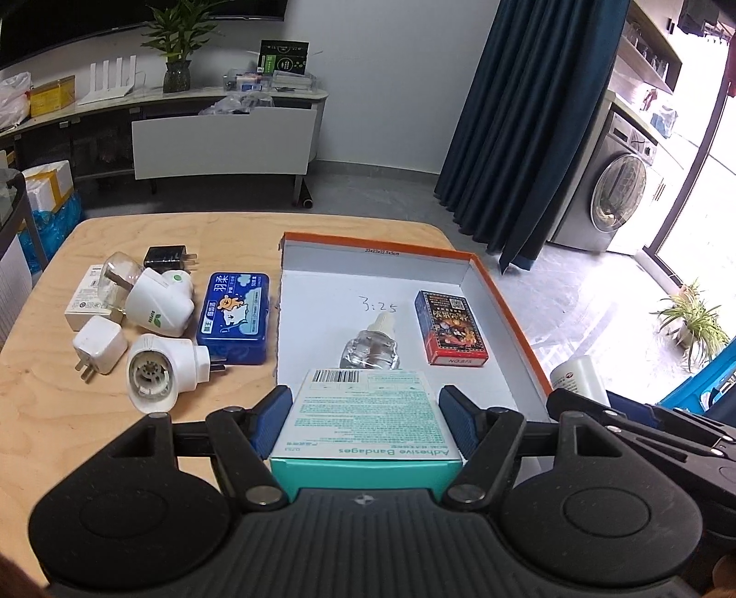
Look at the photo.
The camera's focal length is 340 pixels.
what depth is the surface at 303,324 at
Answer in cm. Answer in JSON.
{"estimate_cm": 32.0}

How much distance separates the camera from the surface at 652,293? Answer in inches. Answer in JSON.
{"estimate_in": 64.1}

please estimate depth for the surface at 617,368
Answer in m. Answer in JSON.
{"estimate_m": 1.014}

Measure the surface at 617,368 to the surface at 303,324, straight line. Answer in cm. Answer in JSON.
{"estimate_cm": 122.2}

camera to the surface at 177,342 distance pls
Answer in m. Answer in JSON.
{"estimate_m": 0.222}

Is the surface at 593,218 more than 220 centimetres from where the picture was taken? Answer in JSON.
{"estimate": false}

